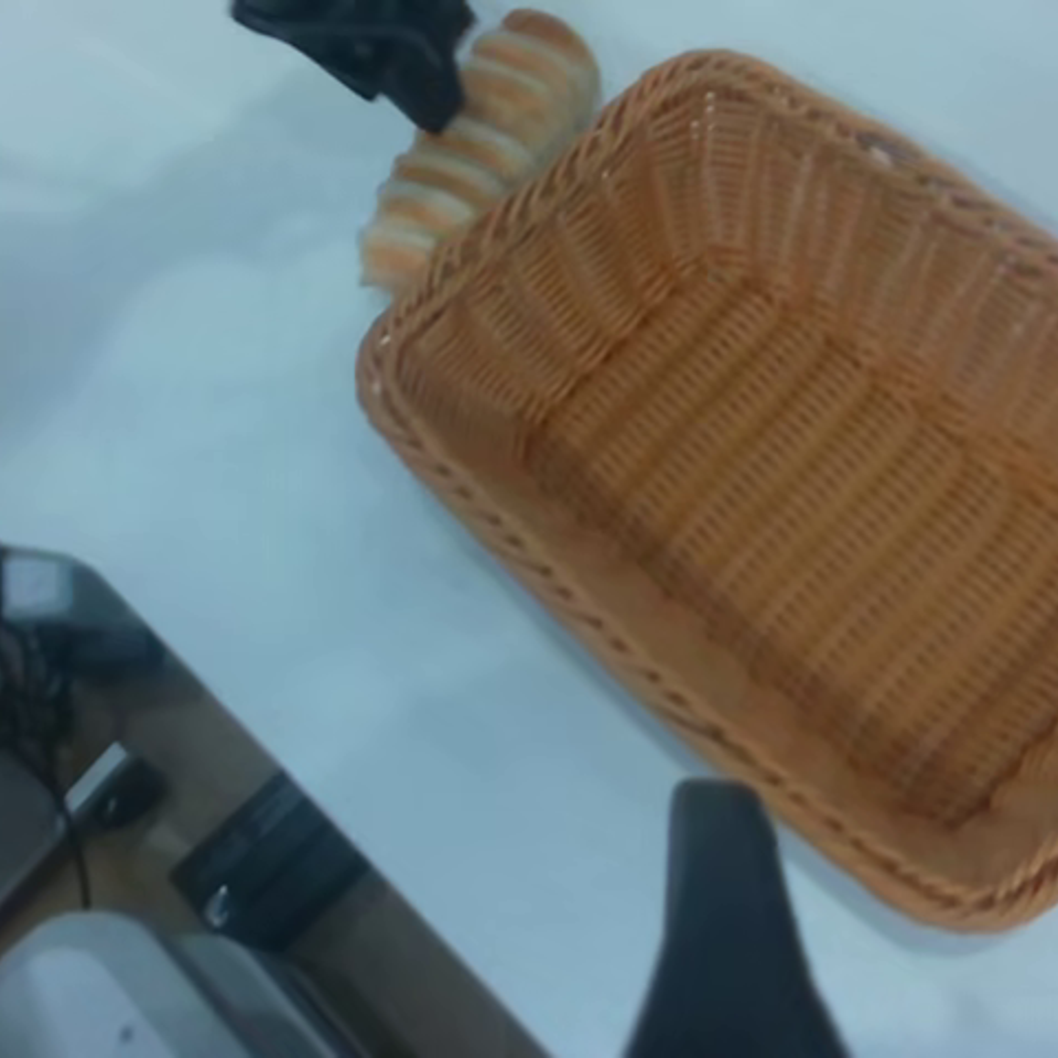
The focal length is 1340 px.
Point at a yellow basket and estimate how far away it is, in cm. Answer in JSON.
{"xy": [455, 422], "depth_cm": 50.2}
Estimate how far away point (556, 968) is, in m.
0.478
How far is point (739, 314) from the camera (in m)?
0.537
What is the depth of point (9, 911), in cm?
136.2
